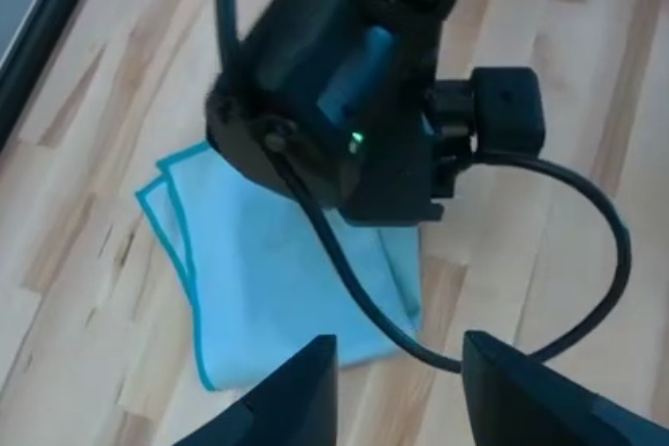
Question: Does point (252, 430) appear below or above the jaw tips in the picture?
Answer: below

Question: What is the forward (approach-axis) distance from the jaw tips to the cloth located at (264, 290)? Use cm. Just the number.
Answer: 26.4

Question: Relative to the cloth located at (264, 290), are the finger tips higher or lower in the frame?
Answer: lower

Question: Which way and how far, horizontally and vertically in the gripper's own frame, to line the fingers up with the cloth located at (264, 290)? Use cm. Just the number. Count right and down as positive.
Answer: (-7.5, 9.5)

